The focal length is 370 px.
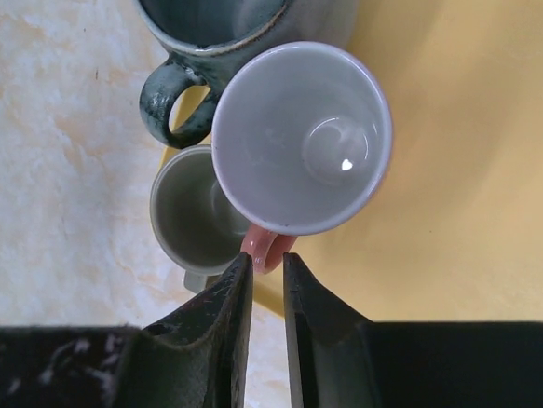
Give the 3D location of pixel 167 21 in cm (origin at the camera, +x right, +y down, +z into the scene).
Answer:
(-4.5, -7.9, 16.0)

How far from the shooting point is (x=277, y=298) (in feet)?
0.763

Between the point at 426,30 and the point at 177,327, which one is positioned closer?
the point at 177,327

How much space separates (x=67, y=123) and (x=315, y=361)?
11.58 inches

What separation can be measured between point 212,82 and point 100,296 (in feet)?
0.688

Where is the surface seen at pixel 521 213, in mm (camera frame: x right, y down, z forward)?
(128, 5, 183)

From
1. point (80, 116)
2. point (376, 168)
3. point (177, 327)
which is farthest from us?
point (80, 116)

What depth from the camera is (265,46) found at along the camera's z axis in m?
0.140

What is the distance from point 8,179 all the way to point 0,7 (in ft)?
0.456

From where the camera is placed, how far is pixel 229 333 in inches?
3.15

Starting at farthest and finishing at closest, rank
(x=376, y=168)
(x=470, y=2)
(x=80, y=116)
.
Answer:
(x=80, y=116) → (x=470, y=2) → (x=376, y=168)

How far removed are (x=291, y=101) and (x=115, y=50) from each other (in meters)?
0.175

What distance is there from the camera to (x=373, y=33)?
201 mm

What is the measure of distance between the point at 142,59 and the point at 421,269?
22.9 centimetres

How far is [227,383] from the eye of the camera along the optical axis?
75 mm

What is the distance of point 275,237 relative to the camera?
0.161 meters

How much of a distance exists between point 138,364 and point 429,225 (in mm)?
193

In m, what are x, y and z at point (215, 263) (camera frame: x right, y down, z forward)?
(-0.030, 0.031, 0.194)

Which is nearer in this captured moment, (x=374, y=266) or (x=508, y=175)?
(x=508, y=175)

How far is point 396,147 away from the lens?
0.664 feet

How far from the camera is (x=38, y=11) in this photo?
11.31 inches

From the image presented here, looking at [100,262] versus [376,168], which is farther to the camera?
[100,262]

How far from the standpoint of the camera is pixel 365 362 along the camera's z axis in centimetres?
4.1
